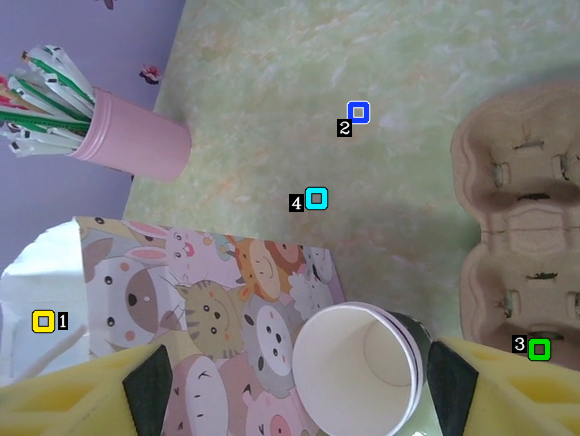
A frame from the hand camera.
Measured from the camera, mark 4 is 42.5cm away.
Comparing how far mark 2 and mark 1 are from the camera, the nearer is mark 1.
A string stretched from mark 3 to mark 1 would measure 35.9cm.
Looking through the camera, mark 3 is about 25.4cm away.
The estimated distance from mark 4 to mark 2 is 11.2cm.
